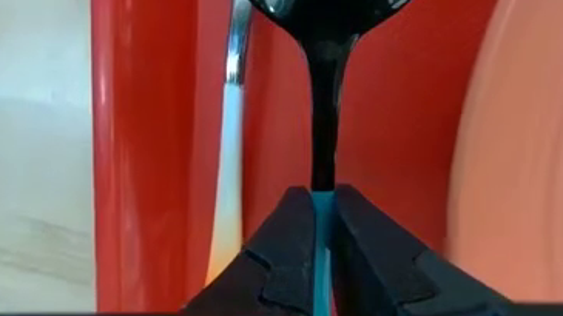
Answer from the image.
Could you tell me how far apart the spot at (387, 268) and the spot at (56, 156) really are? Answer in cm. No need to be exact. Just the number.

15

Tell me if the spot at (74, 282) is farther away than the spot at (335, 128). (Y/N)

Y

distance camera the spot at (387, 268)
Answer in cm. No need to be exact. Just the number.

7

